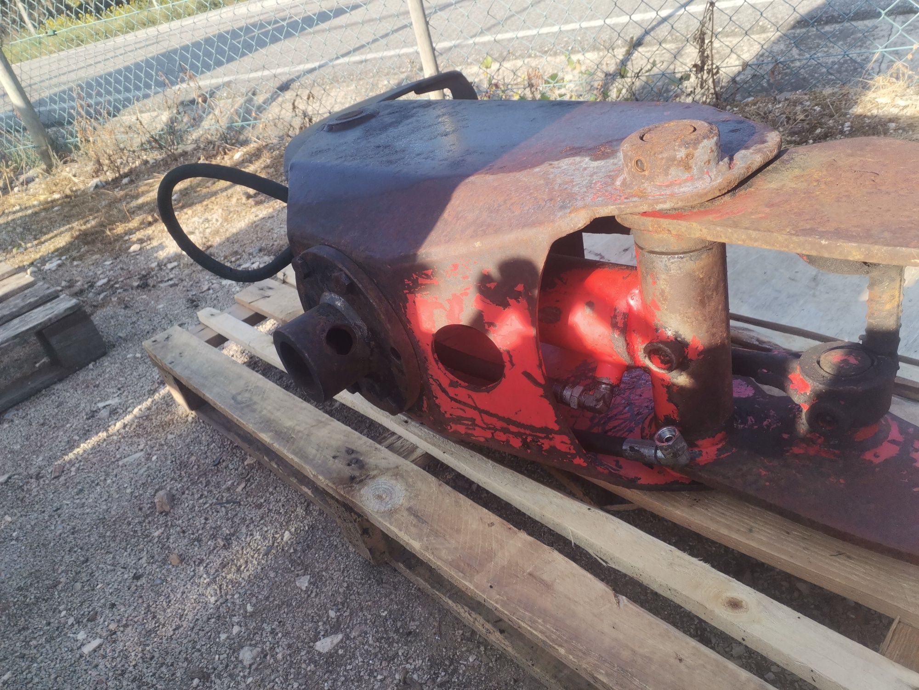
nearer the camera, the wooden pallet slat at column 271, row 300 or the circular port opening at column 468, row 355: circular port opening
the circular port opening at column 468, row 355 span (meters): 0.12
3D dist the wooden pallet slat at column 271, row 300 to the wooden plank at column 241, row 335 (meters): 0.12
greater camera distance (the wooden plank at column 241, row 335, the black hydraulic hose at column 190, row 244): wooden plank
